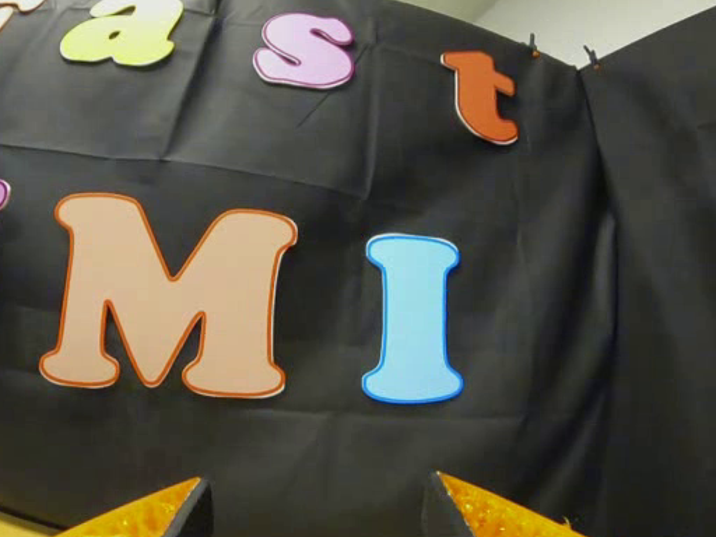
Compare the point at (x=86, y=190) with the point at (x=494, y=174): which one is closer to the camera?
The point at (x=86, y=190).

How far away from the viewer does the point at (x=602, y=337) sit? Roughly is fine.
About 81 centimeters.

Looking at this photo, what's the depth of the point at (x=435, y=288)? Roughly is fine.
About 69 centimeters.

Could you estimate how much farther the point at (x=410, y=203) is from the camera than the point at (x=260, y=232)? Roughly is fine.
About 11 centimeters.

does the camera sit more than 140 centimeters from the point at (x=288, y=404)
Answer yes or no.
No.

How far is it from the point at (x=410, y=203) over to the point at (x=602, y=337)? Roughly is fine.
About 50 centimeters.

